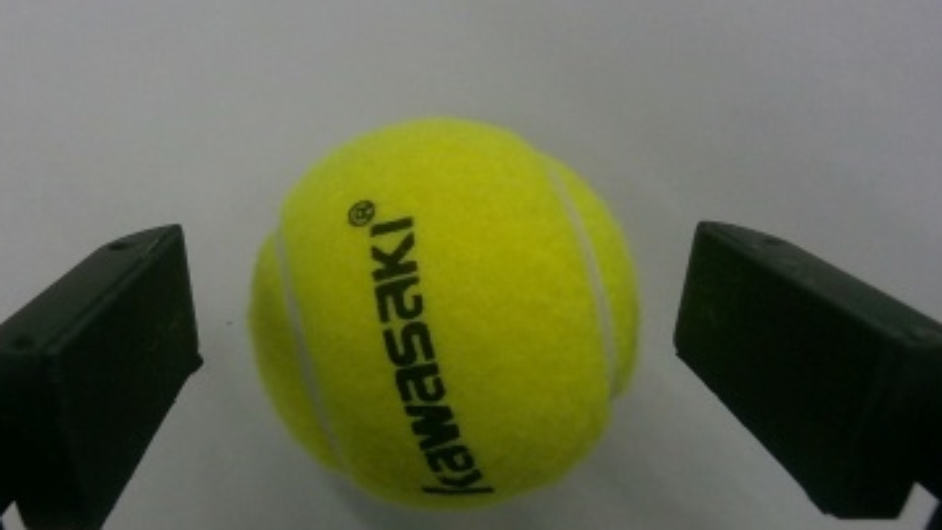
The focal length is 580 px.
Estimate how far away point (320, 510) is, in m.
0.131
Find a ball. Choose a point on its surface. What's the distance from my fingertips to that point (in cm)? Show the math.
Where the fingertips would meet: pixel (440, 296), depth ≈ 11.2 cm
Ball: pixel (444, 309), depth ≈ 7.5 cm
Ahead = object depth - fingertip depth = 7.5 - 11.2 = -3.7 cm
Right of the fingertips ≈ -0.2 cm
Down from the fingertips ≈ 0.0 cm
Total distance = sqrt(ahead^2 + right^2 + down^2) = sqrt((-3.7)^2 + (-0.2)^2 + 0.0^2) = 3.7 cm
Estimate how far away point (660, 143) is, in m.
0.144
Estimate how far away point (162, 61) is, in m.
0.160
